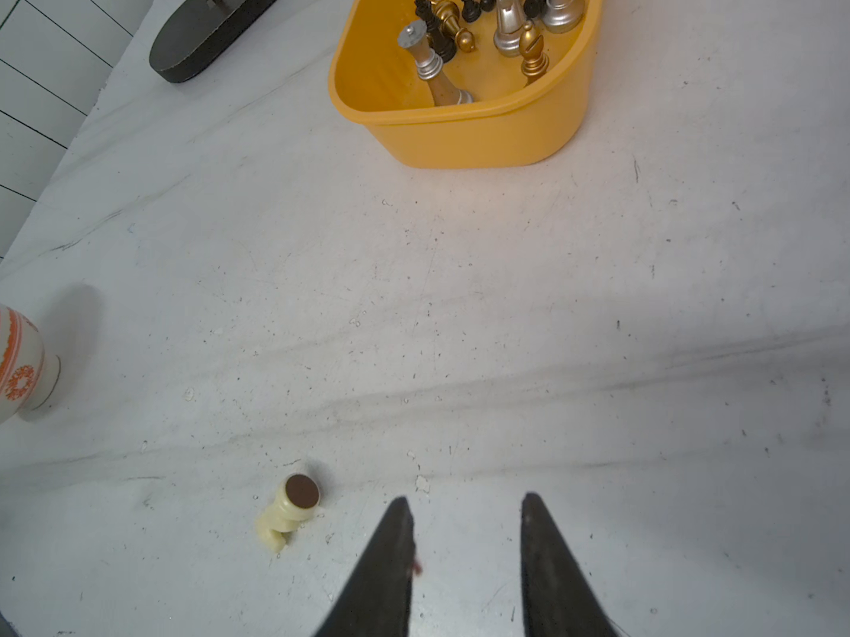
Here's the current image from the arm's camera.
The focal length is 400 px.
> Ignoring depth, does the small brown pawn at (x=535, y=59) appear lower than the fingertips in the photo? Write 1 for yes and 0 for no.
0
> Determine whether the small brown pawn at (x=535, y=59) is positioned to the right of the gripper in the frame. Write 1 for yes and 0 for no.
1
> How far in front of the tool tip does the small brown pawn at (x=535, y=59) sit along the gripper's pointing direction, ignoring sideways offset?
195 mm
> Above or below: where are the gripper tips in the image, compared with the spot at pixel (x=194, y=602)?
above
